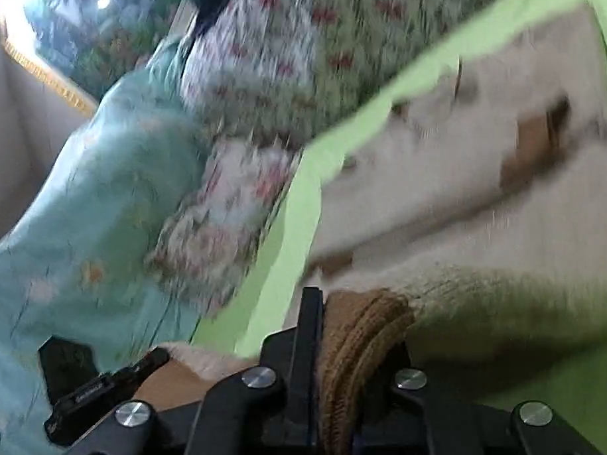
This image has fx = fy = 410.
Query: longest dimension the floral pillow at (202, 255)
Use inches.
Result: 15.7 inches
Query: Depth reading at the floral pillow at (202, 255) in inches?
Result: 33.8 inches
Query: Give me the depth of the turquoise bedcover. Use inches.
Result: 27.0 inches
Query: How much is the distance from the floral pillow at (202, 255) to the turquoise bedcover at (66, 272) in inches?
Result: 11.9 inches
